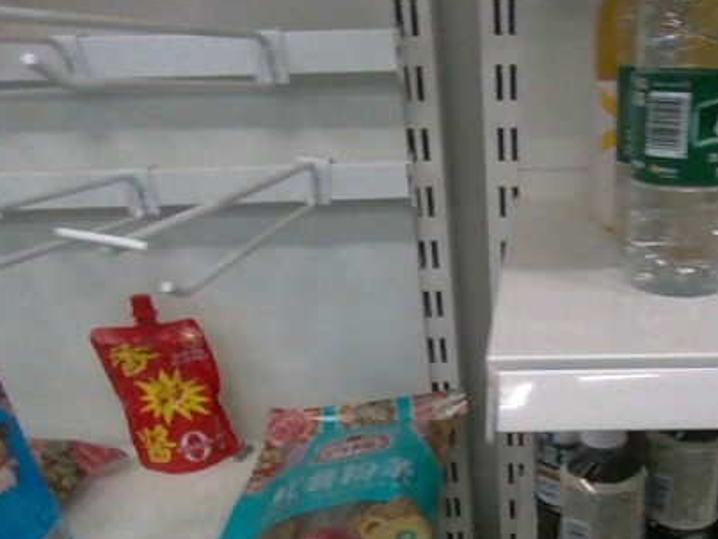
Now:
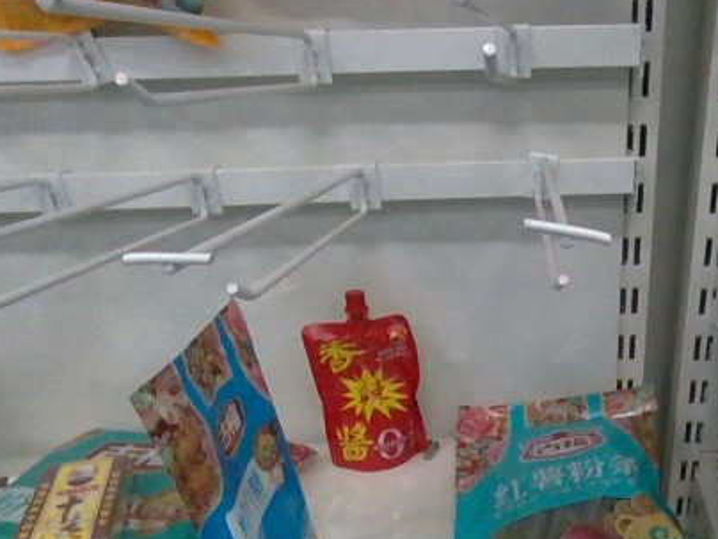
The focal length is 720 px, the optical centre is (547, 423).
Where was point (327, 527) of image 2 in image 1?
[112, 529]
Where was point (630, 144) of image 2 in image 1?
[412, 148]
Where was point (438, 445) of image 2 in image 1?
[251, 448]
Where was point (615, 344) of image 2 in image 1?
[425, 347]
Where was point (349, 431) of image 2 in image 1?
[150, 433]
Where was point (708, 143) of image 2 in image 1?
[489, 146]
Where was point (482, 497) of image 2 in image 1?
[262, 499]
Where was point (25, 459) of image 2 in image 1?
out of view
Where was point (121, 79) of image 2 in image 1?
out of view
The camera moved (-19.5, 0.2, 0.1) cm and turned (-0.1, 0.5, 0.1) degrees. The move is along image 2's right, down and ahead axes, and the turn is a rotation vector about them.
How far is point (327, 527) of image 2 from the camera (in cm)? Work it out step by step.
Match in image 1: (112, 529)
Lens distortion: small
Corrected for the turn = (112, 529) rotated by (0.1, -0.5, -0.1) degrees = (104, 529)
Shift in x = 104 - 327 = -223 px
Pixels from centre = 104 - 547 = -443 px
Depth = (focal length * move right - pixels from centre * move ahead) / shift = (720 * (-19.5) - (-443) * 0.1) / (-223) = (-14040 - (-44.3)) / (-223) = -13995.7 / (-223) = 62.8 cm
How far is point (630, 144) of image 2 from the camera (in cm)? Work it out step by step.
Match in image 1: (412, 148)
Lens distortion: small
Corrected for the turn = (412, 148) rotated by (0.1, -0.5, -0.1) degrees = (405, 146)
Shift in x = 405 - 630 = -225 px
Pixels from centre = 405 - 547 = -142 px
Depth = (focal length * move right - pixels from centre * move ahead) / shift = (720 * (-19.5) - (-142) * 0.1) / (-225) = (-14040 - (-14.2)) / (-225) = -14025.8 / (-225) = 62.3 cm
